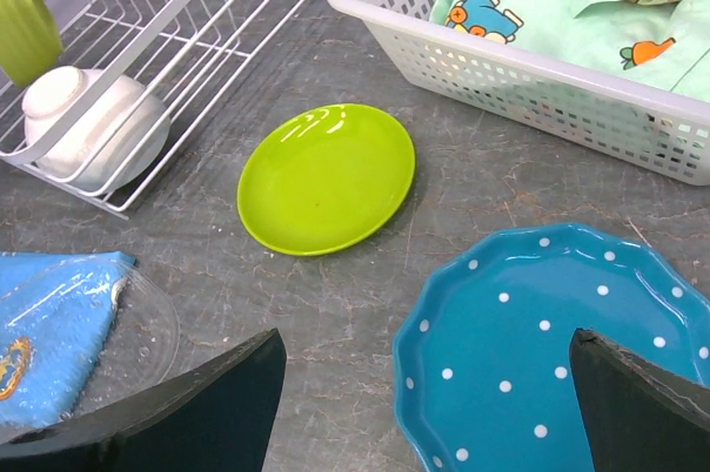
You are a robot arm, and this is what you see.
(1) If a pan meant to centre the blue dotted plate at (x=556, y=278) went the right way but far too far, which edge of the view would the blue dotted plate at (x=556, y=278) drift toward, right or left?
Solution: left
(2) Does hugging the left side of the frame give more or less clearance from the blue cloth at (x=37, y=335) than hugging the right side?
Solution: less
